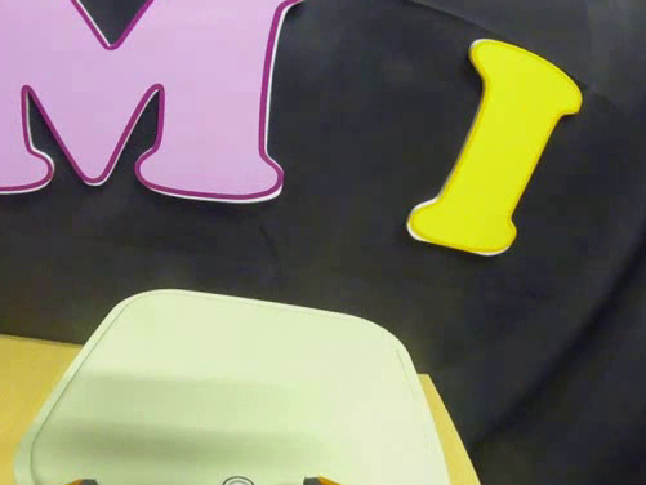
Query: Could you work out the distance between point (258, 323) and the closed lid at (248, 410)? Round it.
Result: 8 centimeters
Query: If you measured straight from point (12, 452) to point (375, 169) with a ruler, what would you get? Round it.
Result: 55 centimeters
Query: Tell me how far into the scene the closed lid at (248, 410) sits, measured from the camera. Round it.
Result: 18 centimeters
Query: What's the z-distance of point (259, 440) from the camera? Round it.
Result: 16 centimeters
Query: distance camera point (168, 58)
Round it.
Result: 32 centimeters
Query: Who is nearer to the camera, point (258, 323) or point (375, 169)?
Result: point (258, 323)
Query: Can you tell me which is farther away, point (156, 471) or point (12, 452)?
Result: point (12, 452)
